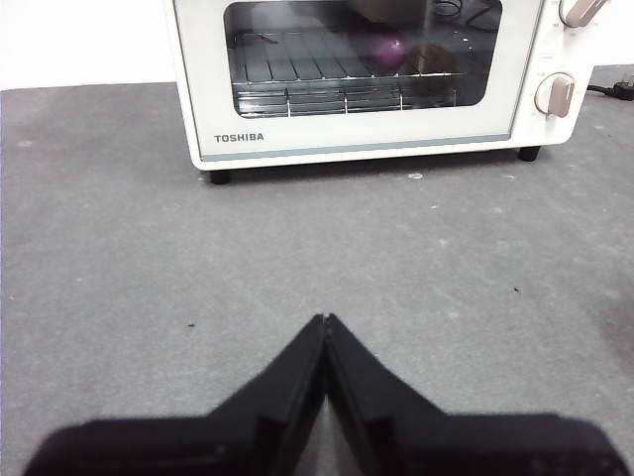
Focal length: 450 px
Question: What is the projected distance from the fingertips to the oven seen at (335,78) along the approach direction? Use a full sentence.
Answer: In the pointing direction, the distance still to close between the jaws and the oven seen at (335,78) is 0.296 meters.

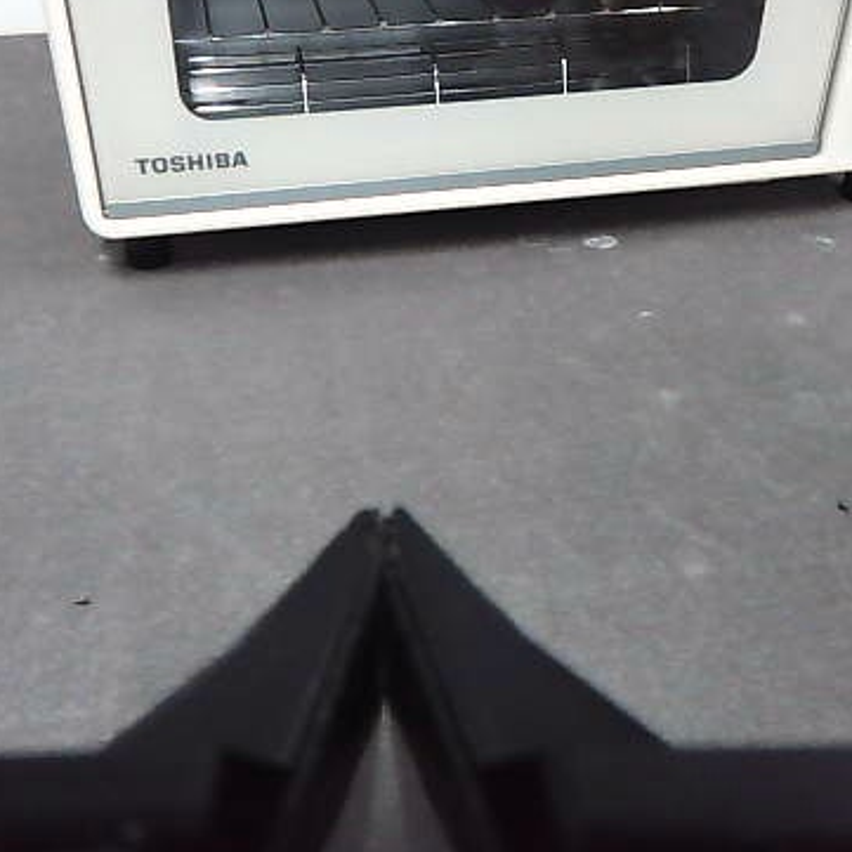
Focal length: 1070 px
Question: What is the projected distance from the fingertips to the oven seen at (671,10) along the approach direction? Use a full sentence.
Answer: In the pointing direction, the distance still to close between the jaws and the oven seen at (671,10) is 0.317 meters.

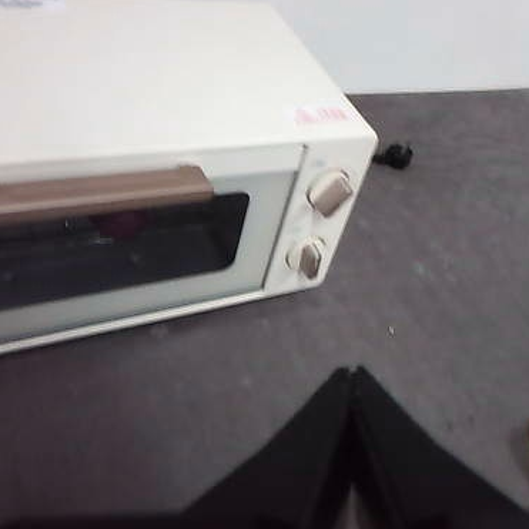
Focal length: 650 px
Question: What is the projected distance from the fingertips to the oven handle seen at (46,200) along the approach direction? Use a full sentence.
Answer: In the pointing direction, the distance still to close between the jaws and the oven handle seen at (46,200) is 0.251 meters.

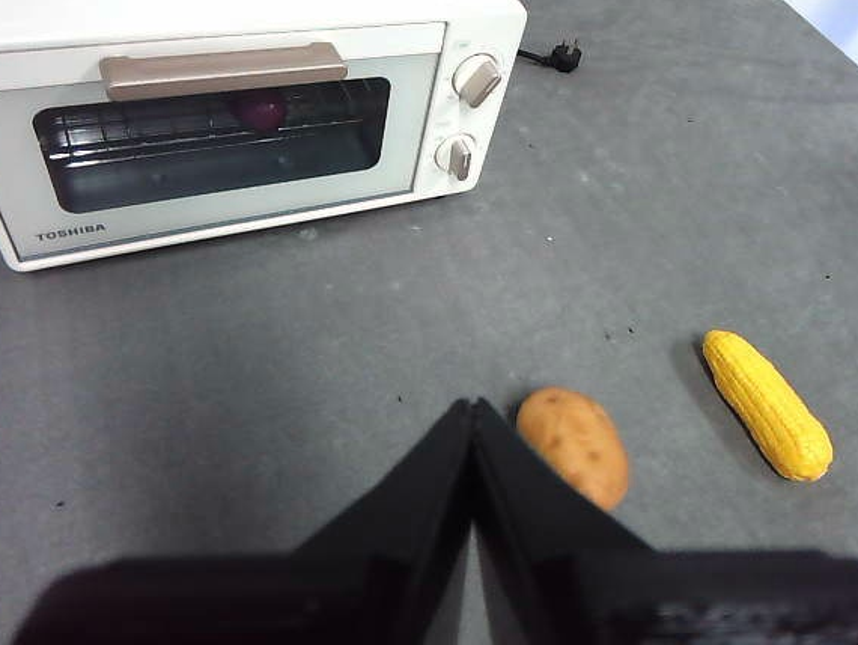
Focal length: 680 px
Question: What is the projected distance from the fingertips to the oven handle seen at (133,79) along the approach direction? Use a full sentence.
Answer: In the pointing direction, the distance still to close between the jaws and the oven handle seen at (133,79) is 0.278 meters.

